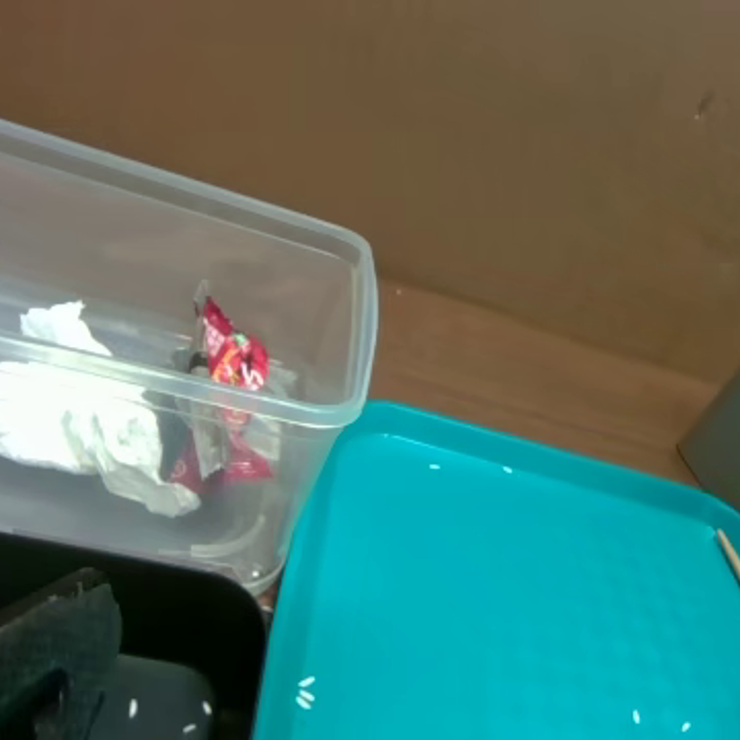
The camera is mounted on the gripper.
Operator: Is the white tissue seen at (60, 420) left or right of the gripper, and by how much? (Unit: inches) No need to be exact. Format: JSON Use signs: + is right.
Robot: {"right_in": -6}
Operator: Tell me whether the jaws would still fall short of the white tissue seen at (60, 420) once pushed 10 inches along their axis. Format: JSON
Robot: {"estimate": false}
